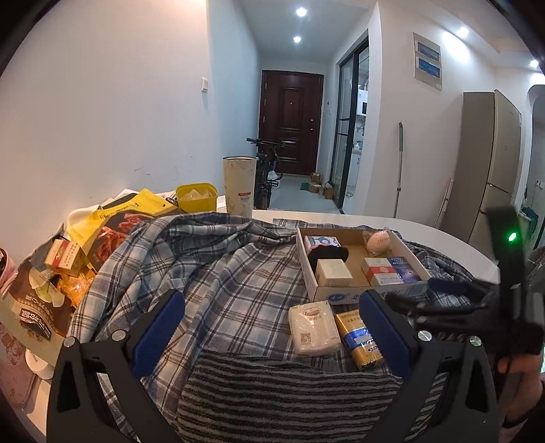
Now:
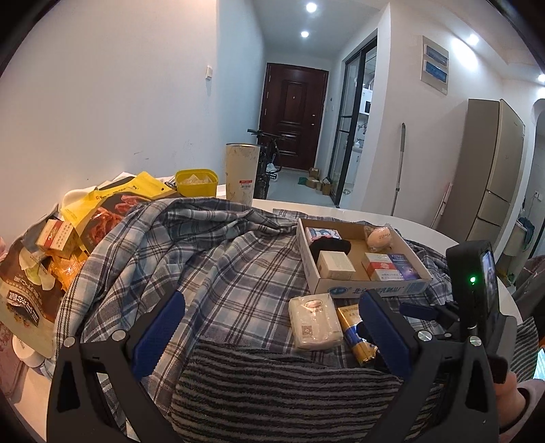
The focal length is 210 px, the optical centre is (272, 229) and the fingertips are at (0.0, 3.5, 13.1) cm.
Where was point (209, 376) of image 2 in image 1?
[212, 383]
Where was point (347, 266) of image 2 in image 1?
[344, 274]
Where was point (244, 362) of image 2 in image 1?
[244, 369]
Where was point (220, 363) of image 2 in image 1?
[222, 371]
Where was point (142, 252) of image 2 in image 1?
[147, 269]
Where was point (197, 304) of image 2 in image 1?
[201, 315]
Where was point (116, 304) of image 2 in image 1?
[124, 319]
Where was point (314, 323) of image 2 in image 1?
[312, 330]
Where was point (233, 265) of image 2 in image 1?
[235, 277]
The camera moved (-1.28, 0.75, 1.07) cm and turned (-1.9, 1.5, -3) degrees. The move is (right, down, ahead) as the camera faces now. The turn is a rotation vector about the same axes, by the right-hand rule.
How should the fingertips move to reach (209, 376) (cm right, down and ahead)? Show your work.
Same point in image 1: (212, 383)
Lens distortion: too large to triangulate
Estimated depth: about 14.1 cm
Right of the camera: about -5.3 cm
Down from the camera: about 12.5 cm
Offset = (right, down, depth) - fingertips = (-5.3, 12.5, 14.1) - (0.0, 3.5, 13.1) = (-5.3, 9.0, 1.0) cm
If I closed now, would that point be between the fingertips? no
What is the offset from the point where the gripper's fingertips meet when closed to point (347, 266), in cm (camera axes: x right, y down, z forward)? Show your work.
Same point in image 1: (344, 274)
Lens distortion: small
Corrected for the turn = (344, 274) rotated by (1.9, -1.5, 3) degrees = (335, 270)
Shift in x = 335 - 347 = -12 px
Pixels from centre = 335 - 272 = 63 px
Depth = (focal length * move right - pixels from centre * move ahead) / shift = (210 * (-1.28) - 63 * 1.07) / (-12) = (-268.8 - 67.41) / (-12) = -336.21 / (-12) = 28.0 cm
Right of the camera: about 10.6 cm
Down from the camera: about 5.2 cm
Offset = (right, down, depth) - fingertips = (10.6, 5.2, 28.0) - (0.0, 3.5, 13.1) = (10.6, 1.7, 14.9) cm
If I closed now, would that point be between the fingertips? no
